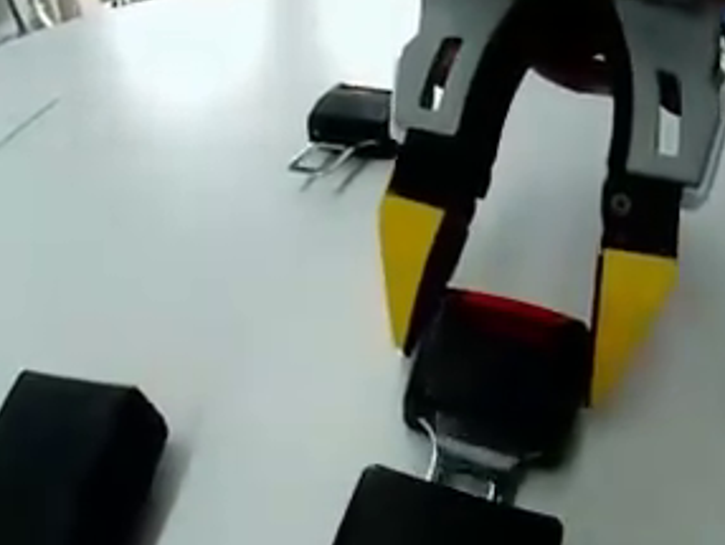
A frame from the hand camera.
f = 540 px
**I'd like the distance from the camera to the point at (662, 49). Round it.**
13 cm

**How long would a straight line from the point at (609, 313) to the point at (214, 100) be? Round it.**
30 cm

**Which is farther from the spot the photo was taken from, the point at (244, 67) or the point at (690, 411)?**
The point at (244, 67)

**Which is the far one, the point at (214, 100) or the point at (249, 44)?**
The point at (249, 44)

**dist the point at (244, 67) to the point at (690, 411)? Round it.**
37 cm

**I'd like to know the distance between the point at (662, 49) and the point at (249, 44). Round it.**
39 cm

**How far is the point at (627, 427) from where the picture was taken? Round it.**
15 cm

